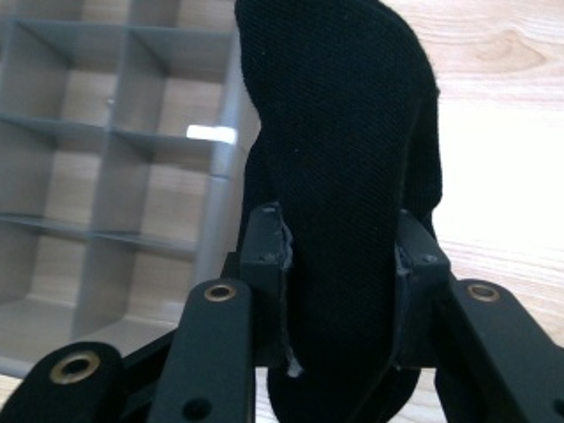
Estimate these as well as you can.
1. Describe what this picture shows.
A dark gripper holds a piece of black fabric, possibly a sock, above a light wood-grain surface, beside a grey divided tray that looks empty.
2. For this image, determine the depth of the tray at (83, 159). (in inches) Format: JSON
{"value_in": 11}
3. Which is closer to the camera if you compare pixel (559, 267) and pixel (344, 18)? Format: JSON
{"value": "pixel (344, 18)"}
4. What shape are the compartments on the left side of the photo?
The compartments are roughly rectangular.
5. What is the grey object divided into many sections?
It is a plastic organizer tray with compartments.
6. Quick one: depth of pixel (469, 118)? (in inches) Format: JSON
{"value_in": 9}
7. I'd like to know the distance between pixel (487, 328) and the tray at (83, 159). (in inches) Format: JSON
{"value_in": 11}
